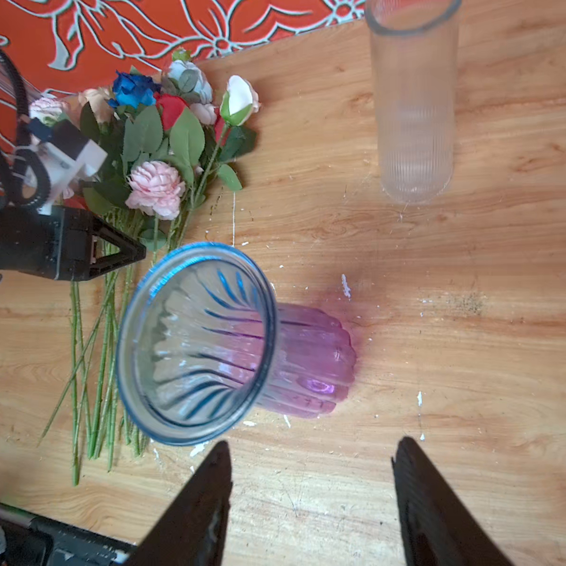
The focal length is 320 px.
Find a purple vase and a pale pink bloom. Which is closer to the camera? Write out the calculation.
Purple vase: pixel (211, 354), depth ≈ 21.3 cm
Pale pink bloom: pixel (157, 185), depth ≈ 40.0 cm
Compare the depths: 21.3 < 40.0
Closer to the camera: purple vase
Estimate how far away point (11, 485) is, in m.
0.452
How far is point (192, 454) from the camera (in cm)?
38.2
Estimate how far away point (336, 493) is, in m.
0.322
